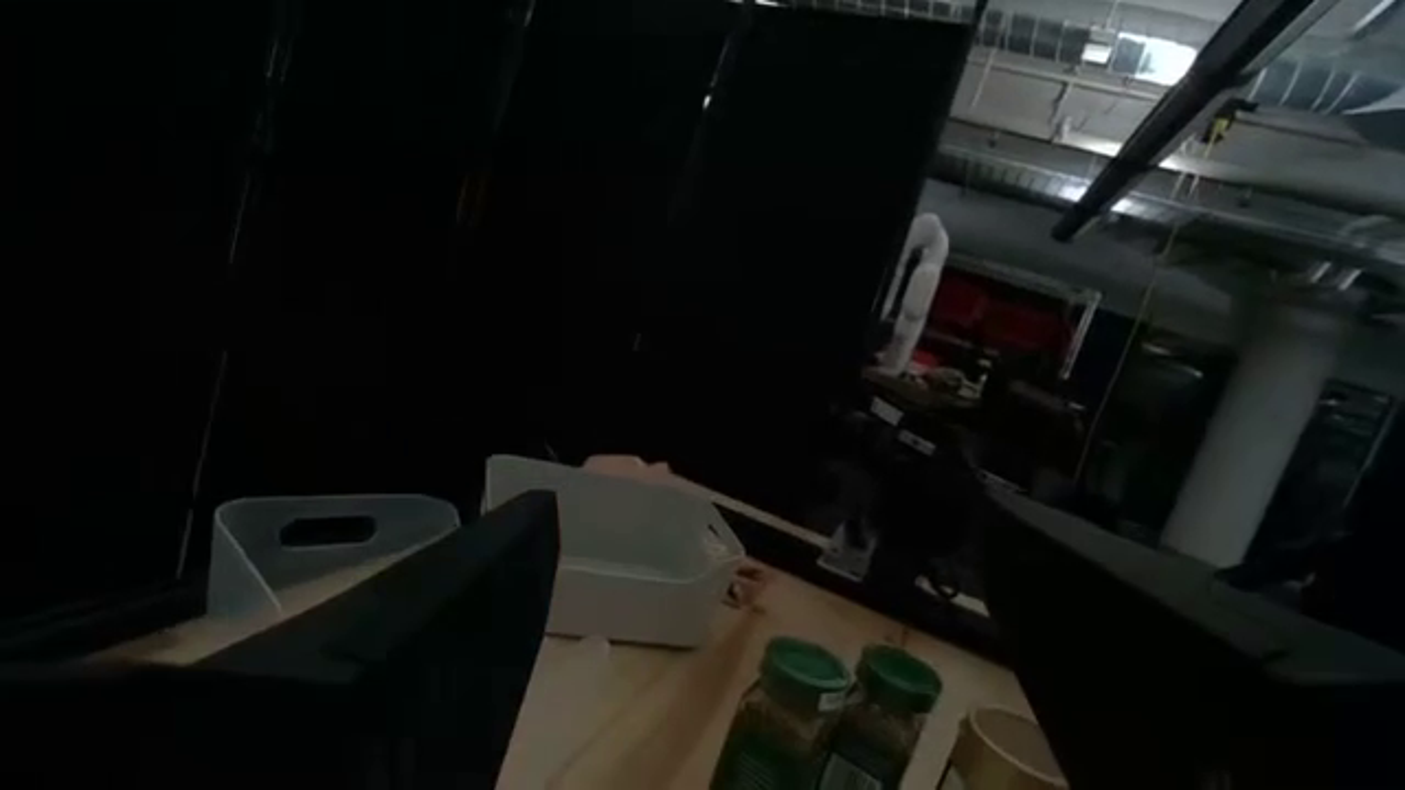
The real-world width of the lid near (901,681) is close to 41 mm.
